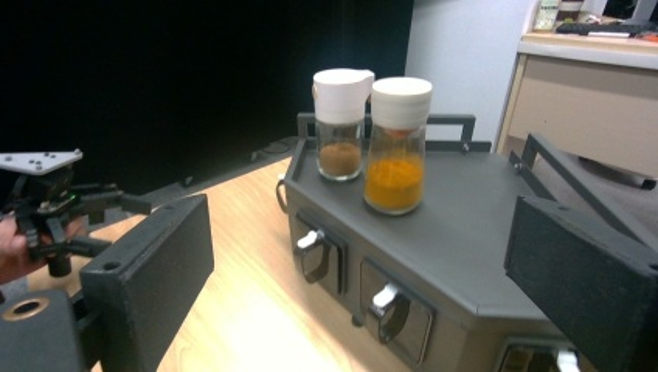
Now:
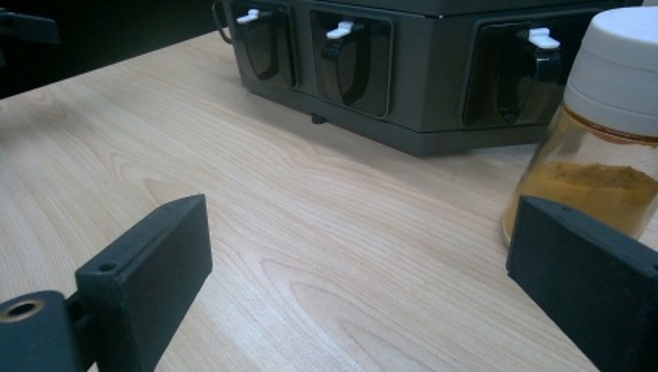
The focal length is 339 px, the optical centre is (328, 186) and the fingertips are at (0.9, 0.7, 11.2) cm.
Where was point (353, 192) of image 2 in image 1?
out of view
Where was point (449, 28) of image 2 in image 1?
[480, 340]
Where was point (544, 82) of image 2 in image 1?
out of view
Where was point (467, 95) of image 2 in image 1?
out of view
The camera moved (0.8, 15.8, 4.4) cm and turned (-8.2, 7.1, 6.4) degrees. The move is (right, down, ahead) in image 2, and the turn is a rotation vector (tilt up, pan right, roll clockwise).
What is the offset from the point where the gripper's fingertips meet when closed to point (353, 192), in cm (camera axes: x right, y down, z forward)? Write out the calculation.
Match in image 1: out of view, so can't triangulate
Depth by eye ≈ 25.7 cm
Right of the camera = (x - centre x) · depth / focal length = (353 - 328) · 25.7 / 339 = 1.9 cm
Down from the camera = (y - centre y) · depth / focal length = (192 - 186) · 25.7 / 339 = 0.5 cm
Offset = (right, down, depth) - fingertips = (1.9, 0.5, 25.7) - (0.9, 0.7, 11.2) = (1.0, -0.2, 14.5) cm
Is that point where the fingertips would close? no
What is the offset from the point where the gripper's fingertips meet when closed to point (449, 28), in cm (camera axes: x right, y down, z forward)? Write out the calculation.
Match in image 1: (480, 340)
Lens distortion: small
Corrected for the turn = (480, 340) rotated by (8.2, -7.1, -6.4) degrees = (438, 265)
Disparity in y = 265 - 28 = 237 px
Pixels from centre = 265 - 186 = 79 px
Depth = (focal length · move down - pixels from centre · move ahead) / disparity = (339 · 15.8 - 79 · 4.4) / 237 = (5356.2 - 347.6) / 237 = 5008.6 / 237 = 21.1 cm
Right of the camera = (x - centre x) · depth / focal length = (449 - 328) · 21.1 / 339 = 7.5 cm
Down from the camera = (y - centre y) · depth / focal length = (28 - 186) · 21.1 / 339 = -9.8 cm
Offset = (right, down, depth) - fingertips = (7.5, -9.8, 21.1) - (0.9, 0.7, 11.2) = (6.6, -10.5, 9.9) cm
Is that point where the fingertips would close? no
